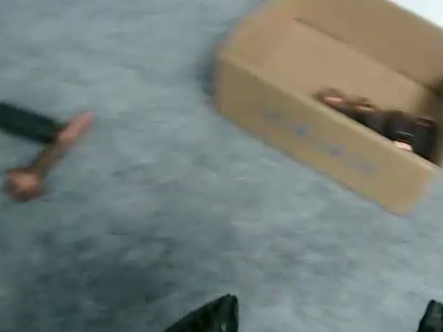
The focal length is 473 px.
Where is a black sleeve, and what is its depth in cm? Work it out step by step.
Location: (24, 123)
Edges: (20, 137), (29, 109)
Size in pixels = √((29 - 20)² + (137 - 109)²) = 29 px
Physical size ≈ 1.7 cm
Distance from the camera = focal length · physical size / size in pixels = 473 · 1.7 / 29 = 27.7 cm
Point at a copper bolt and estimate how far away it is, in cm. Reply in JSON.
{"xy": [45, 160], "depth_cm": 26.8}
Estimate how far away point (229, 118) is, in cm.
31.9
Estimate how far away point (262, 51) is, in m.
0.34
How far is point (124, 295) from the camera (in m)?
0.24
